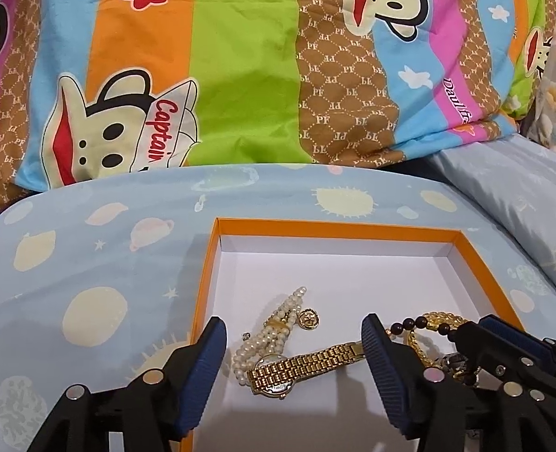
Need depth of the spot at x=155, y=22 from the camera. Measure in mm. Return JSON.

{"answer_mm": 277}

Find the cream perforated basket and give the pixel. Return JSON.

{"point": null}

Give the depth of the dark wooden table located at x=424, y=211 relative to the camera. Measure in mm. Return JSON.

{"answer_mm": null}

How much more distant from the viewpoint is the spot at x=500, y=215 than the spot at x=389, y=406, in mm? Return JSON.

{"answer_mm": 210}

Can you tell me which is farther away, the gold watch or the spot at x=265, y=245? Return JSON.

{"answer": "spot at x=265, y=245"}

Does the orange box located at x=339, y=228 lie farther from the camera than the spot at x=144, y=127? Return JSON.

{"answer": false}

